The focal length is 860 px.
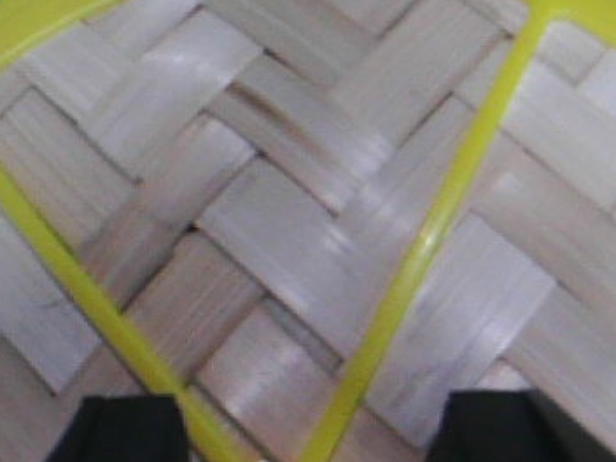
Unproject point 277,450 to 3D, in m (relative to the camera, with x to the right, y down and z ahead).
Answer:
(-0.004, 0.032, 0.125)

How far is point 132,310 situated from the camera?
0.132 m

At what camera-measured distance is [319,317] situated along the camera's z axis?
129 millimetres

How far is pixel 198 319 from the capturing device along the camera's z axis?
5.14 inches

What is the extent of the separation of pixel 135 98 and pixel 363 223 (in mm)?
44

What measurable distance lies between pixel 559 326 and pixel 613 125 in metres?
0.036

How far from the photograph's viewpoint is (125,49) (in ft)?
0.485

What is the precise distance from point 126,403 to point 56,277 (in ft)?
0.119

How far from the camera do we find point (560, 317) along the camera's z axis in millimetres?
131

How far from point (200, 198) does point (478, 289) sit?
0.148 ft

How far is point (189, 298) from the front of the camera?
13.2cm

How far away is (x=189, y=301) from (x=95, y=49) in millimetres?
49

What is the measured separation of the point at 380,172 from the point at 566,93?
0.114ft

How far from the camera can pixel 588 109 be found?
0.470 feet

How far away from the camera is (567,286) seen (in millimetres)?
133

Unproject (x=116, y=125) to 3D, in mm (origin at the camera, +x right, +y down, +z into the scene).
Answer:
(-32, -18, 142)

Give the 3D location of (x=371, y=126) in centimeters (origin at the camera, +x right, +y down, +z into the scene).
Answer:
(1.0, -1.7, 13.8)

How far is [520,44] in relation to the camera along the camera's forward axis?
0.144 meters
